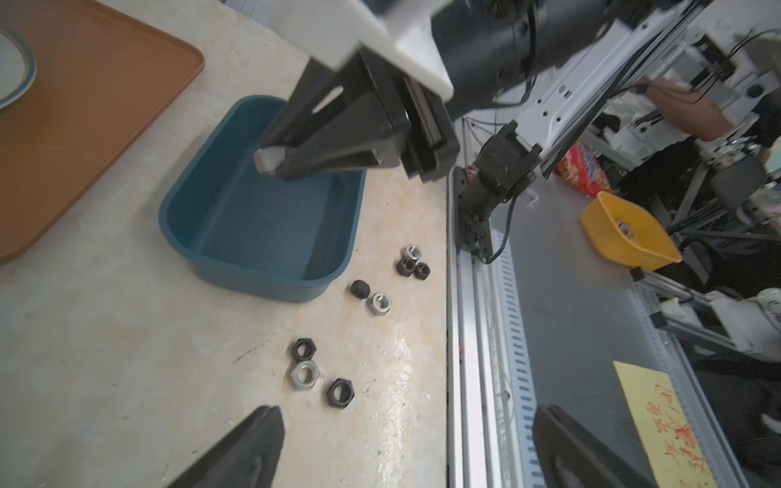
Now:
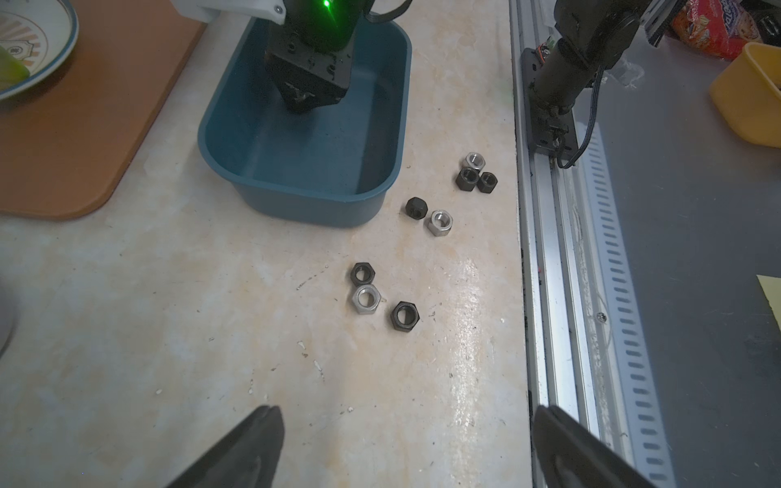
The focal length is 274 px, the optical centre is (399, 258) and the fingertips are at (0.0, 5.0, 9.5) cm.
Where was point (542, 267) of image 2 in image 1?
[462, 348]
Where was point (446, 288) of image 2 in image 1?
[380, 365]
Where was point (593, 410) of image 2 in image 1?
[498, 482]
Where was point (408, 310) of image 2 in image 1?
[344, 387]
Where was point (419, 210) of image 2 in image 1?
[363, 292]
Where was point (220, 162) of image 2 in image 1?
[175, 233]
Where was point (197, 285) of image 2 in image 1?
[119, 354]
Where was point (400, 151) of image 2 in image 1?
[351, 244]
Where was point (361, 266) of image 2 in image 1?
[303, 342]
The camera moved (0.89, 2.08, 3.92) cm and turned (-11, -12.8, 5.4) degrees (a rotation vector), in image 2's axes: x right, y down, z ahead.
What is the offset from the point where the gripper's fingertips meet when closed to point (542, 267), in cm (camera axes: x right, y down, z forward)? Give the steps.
In image 1: (462, 348)
Lens distortion: small, but non-square pixels can throw off triangulation
Estimated depth: about 30.2 cm
Right of the camera = (x - centre x) * depth / focal length = (542 - 399) * 30.2 / 274 = 15.8 cm
Down from the camera = (y - centre y) * depth / focal length = (267 - 258) * 30.2 / 274 = 1.0 cm
Offset = (right, down, depth) - fingertips = (15.8, 1.0, 30.2) - (0.0, 5.0, 9.5) = (15.8, -4.0, 20.7) cm
Between the fingers? no
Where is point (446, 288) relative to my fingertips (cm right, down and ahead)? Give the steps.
In image 1: (380, 365)
Lens distortion: small, but non-square pixels can throw off triangulation
Estimated depth: about 27.1 cm
Right of the camera: about 4.6 cm
Down from the camera: about 2.8 cm
Offset = (right, down, depth) - fingertips = (4.6, 2.8, 27.1) - (0.0, 5.0, 9.5) = (4.6, -2.2, 17.6) cm
Between the fingers? no
